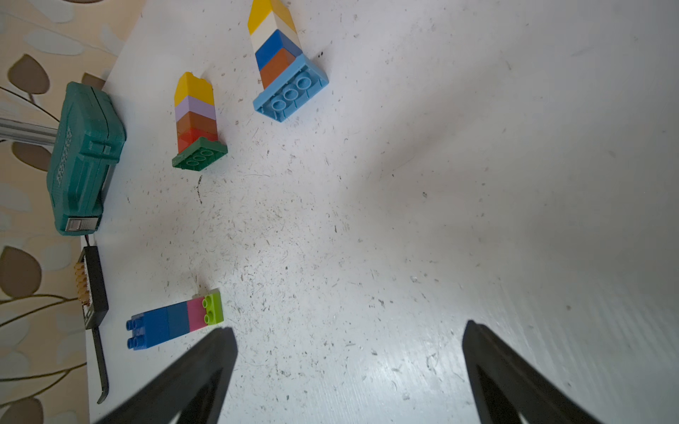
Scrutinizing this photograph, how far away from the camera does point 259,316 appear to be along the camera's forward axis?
245 millimetres

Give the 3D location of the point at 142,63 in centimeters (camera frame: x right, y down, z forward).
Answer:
(-38.2, -25.2, 44.7)

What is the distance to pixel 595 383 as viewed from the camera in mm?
121

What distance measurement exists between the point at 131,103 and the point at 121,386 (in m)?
0.47

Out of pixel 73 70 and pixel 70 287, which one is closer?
pixel 73 70

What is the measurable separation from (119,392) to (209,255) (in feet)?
1.11

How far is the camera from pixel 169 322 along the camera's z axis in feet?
0.80

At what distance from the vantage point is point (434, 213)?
0.539 feet

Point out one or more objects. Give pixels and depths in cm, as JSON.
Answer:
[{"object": "dark-green-based tower", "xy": [196, 121], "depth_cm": 27.7}]

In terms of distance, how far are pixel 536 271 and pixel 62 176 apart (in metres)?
0.74

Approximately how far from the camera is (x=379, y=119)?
0.617 feet

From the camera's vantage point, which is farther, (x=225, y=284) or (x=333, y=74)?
(x=225, y=284)

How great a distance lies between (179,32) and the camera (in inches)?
14.79

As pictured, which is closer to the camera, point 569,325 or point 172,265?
point 569,325

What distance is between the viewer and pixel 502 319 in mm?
142

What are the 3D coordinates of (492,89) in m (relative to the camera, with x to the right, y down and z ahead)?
(0.093, -0.069, 0.151)

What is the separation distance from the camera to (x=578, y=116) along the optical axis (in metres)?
0.13

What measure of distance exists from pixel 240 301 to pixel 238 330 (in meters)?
0.03
